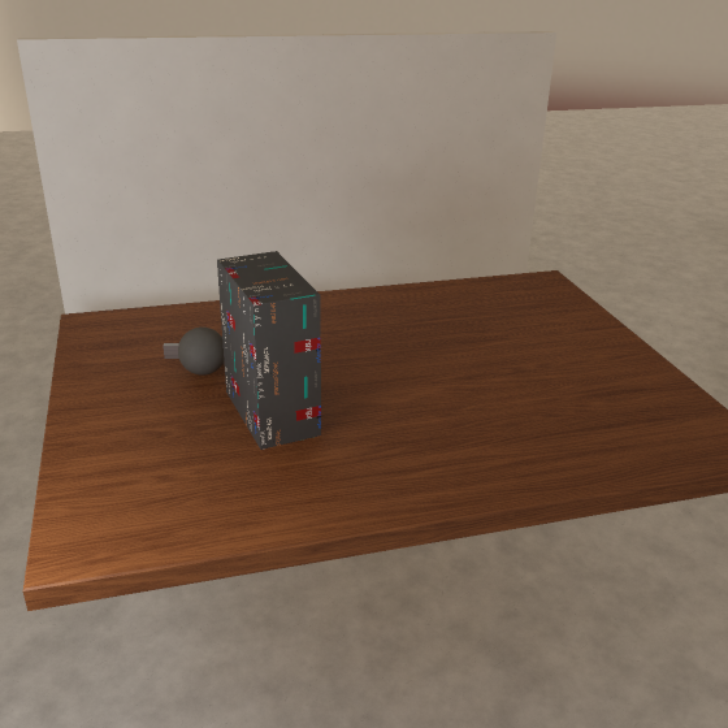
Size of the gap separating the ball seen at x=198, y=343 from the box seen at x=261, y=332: 3.5 cm
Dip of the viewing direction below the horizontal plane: 29 degrees
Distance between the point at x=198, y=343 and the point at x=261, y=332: 21.9 cm
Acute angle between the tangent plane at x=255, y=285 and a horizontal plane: 0 degrees
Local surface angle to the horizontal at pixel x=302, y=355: 90 degrees
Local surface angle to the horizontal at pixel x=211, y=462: 0 degrees
